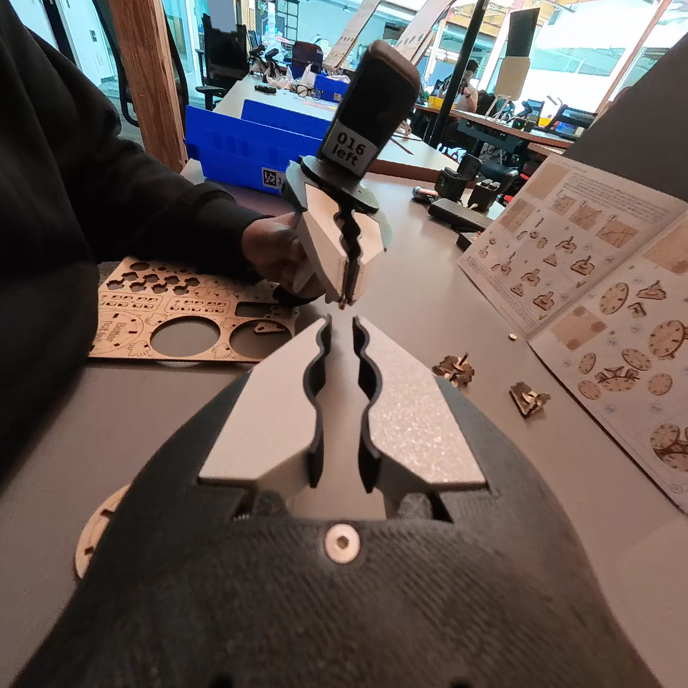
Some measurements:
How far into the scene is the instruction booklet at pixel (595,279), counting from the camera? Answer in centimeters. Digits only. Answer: 29.2
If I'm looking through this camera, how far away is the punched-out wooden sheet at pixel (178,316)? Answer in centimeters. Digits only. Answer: 25.9
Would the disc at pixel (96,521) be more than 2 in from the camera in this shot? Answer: Yep
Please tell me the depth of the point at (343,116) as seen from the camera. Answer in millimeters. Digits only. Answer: 216
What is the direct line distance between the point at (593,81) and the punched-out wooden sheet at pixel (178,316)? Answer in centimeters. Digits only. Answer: 688.7
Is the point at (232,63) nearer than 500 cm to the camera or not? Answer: Yep
